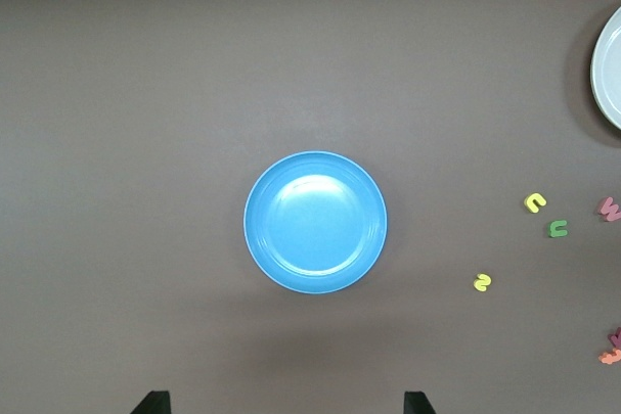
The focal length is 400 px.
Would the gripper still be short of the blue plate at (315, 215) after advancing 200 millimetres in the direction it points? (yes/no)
Yes.
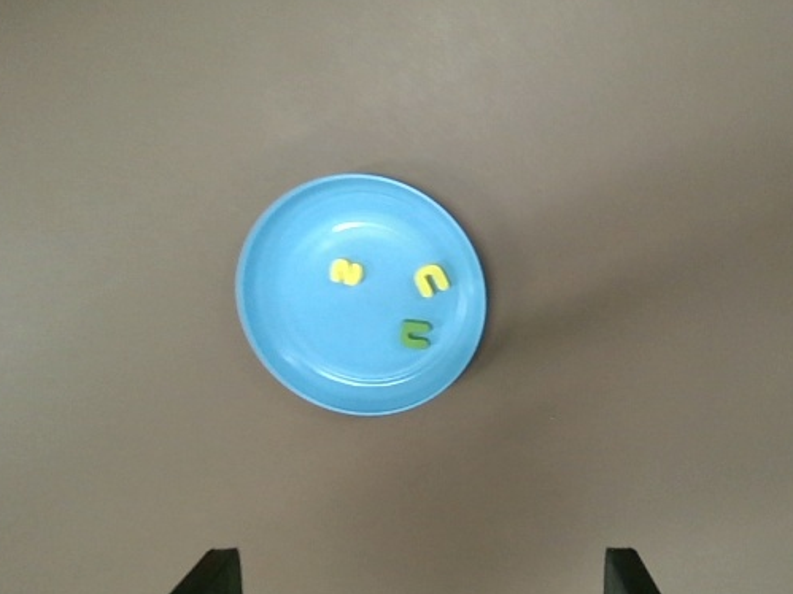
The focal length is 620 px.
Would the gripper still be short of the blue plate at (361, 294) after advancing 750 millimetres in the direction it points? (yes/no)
No.
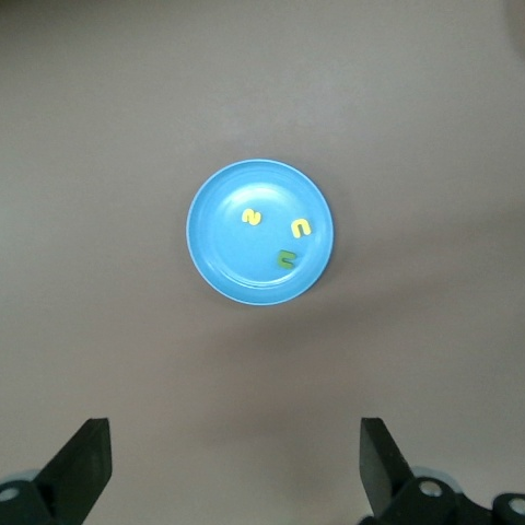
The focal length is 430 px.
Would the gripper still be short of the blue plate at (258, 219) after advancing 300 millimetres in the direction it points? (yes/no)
Yes.
